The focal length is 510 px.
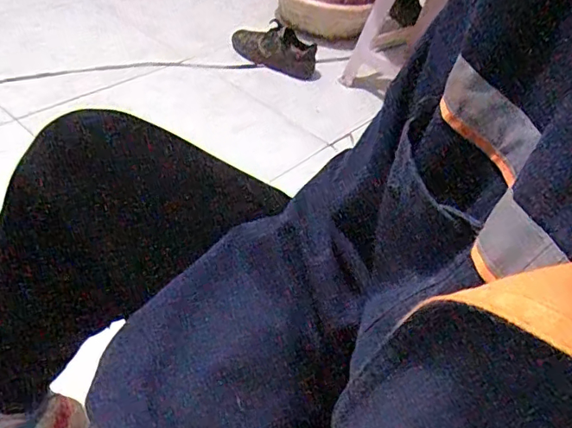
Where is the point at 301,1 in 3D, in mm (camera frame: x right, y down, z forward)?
(46, -616, 1487)

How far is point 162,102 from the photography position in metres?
1.29

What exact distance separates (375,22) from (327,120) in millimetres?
295

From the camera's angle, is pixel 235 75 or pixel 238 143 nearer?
pixel 238 143

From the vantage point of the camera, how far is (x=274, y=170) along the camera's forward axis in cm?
132.1

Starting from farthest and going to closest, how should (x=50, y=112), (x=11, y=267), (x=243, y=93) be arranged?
1. (x=243, y=93)
2. (x=50, y=112)
3. (x=11, y=267)

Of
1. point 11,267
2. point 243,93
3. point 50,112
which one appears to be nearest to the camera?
point 11,267

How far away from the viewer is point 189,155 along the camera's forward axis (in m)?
0.44

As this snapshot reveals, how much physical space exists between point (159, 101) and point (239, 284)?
1.03 m

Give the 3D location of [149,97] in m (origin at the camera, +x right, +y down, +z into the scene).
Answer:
(-0.356, -0.304, 1.346)

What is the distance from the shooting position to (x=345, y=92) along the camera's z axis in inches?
55.71

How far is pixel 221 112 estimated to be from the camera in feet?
4.30

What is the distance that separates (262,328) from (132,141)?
0.19 m

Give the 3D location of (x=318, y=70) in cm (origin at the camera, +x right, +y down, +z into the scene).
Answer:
(9.1, -40.6, 144.9)

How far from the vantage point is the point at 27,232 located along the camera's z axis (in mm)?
463

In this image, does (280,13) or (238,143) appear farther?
(280,13)

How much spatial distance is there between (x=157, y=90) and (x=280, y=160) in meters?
0.36

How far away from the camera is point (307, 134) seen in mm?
1350

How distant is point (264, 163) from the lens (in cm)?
130.2

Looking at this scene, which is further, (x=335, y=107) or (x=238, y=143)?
(x=335, y=107)

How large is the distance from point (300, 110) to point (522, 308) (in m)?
1.27

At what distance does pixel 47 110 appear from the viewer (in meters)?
1.23

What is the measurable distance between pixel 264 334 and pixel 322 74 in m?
1.22
